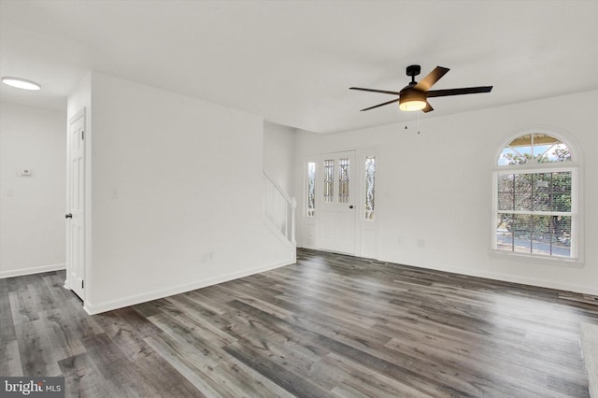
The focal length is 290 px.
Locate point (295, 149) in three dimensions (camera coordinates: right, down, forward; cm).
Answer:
(-8, -123, 722)

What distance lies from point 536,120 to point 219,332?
16.4 ft

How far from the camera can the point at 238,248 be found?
461 cm

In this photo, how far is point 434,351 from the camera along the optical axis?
8.04 ft

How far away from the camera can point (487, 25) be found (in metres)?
2.32

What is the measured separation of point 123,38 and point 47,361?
8.75ft

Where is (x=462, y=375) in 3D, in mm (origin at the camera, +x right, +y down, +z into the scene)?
(1189, 1277, 2135)

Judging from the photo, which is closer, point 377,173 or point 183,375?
point 183,375

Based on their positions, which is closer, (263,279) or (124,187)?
(124,187)

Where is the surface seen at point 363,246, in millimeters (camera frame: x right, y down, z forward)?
(1338, 972, 6066)

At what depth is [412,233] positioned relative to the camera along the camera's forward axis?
5402 millimetres

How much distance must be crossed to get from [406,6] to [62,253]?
594 centimetres

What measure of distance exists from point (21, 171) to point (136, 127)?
8.62 ft

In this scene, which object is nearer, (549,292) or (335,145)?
(549,292)

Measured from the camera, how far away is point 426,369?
220 centimetres

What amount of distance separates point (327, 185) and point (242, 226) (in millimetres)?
2649

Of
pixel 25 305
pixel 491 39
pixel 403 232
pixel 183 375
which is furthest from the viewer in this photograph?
pixel 403 232

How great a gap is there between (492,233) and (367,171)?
243 cm

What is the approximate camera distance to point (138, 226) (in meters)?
3.51

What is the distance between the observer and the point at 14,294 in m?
3.70

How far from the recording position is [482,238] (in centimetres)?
466

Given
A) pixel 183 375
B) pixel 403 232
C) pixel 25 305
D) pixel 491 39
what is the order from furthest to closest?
pixel 403 232 → pixel 25 305 → pixel 491 39 → pixel 183 375

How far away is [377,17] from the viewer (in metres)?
2.22
